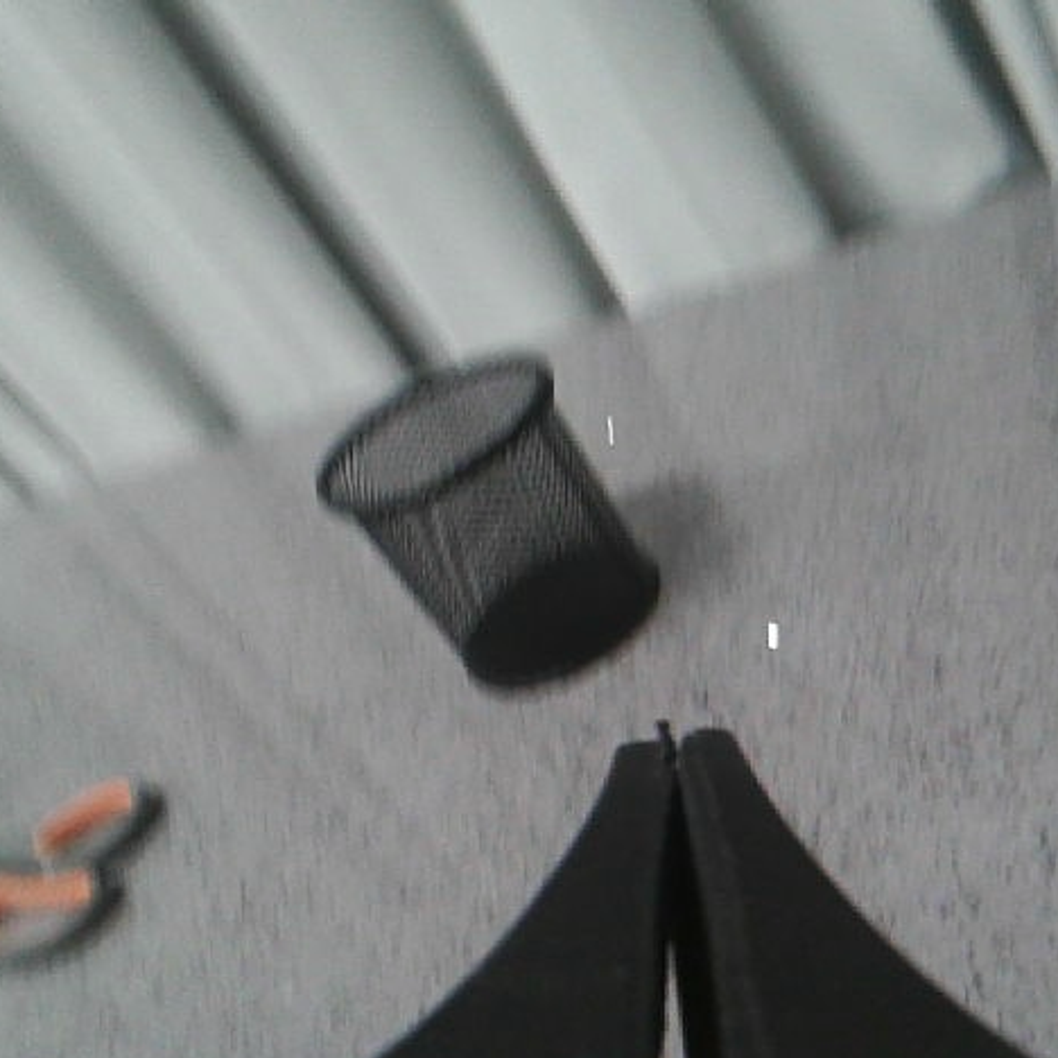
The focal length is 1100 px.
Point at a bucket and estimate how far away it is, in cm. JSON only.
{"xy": [487, 550], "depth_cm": 36.5}
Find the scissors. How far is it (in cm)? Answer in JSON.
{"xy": [50, 878], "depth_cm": 42.5}
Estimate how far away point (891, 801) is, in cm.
29.6
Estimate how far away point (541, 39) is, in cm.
57.1
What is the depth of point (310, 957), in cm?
34.1
